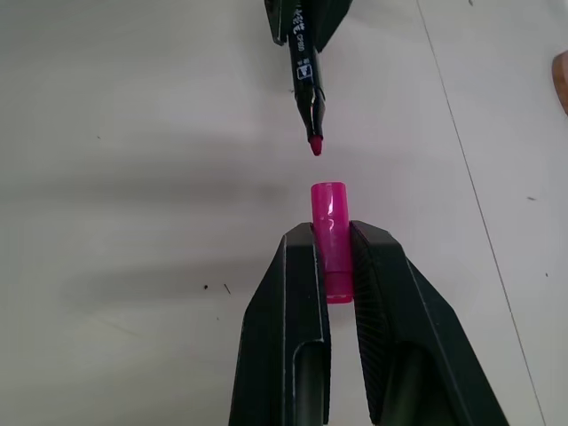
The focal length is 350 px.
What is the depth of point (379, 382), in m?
0.065
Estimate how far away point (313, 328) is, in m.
0.061
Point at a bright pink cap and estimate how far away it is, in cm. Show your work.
Location: (329, 227)
Endpoints: (327, 182), (338, 303)
Size in pixels = sqrt((338 - 327)^2 + (303 - 182)^2) = 121 px
True size ≈ 3.3 cm
Depth = focal length * true size / size in pixels = 350 * 3.3 / 121 = 9.5 cm
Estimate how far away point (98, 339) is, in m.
0.128
